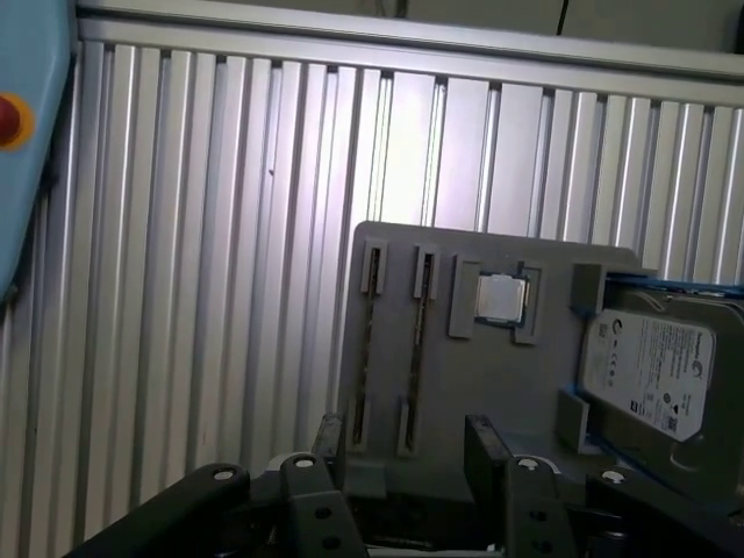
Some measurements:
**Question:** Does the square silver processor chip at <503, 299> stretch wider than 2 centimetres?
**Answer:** yes

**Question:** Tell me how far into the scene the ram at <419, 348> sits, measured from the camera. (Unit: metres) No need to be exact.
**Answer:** about 0.33 metres

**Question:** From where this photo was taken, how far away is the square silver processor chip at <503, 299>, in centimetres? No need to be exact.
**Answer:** about 32 centimetres

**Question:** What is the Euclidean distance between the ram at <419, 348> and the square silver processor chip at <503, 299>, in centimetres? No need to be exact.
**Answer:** about 7 centimetres

